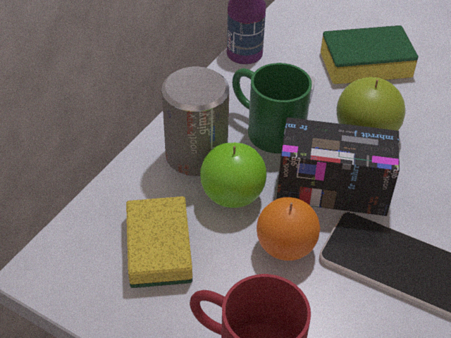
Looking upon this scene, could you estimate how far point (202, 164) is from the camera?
0.81 m

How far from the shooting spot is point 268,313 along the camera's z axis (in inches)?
27.88

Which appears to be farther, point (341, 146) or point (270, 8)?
point (270, 8)

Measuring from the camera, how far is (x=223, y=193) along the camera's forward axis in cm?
78.8

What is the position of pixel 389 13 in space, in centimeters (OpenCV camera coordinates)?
(24.3, -23.1, 109.5)

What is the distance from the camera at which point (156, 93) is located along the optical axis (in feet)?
4.56

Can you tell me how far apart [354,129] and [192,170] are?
0.19 metres

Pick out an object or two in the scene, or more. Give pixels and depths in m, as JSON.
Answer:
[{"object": "mug", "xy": [271, 110], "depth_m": 0.842}]

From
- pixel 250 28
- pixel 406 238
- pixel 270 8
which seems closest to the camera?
pixel 406 238

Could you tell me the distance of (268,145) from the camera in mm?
882

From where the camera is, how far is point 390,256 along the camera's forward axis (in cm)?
77.6

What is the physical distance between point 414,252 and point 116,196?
33.3 cm

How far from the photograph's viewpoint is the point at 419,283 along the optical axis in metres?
0.75

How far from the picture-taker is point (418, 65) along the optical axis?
3.320 ft

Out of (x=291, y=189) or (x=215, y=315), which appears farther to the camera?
(x=291, y=189)

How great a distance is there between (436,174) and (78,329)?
0.45 meters

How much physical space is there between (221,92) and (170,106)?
0.187 ft

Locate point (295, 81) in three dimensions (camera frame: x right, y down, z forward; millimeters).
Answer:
(84, -105, 886)
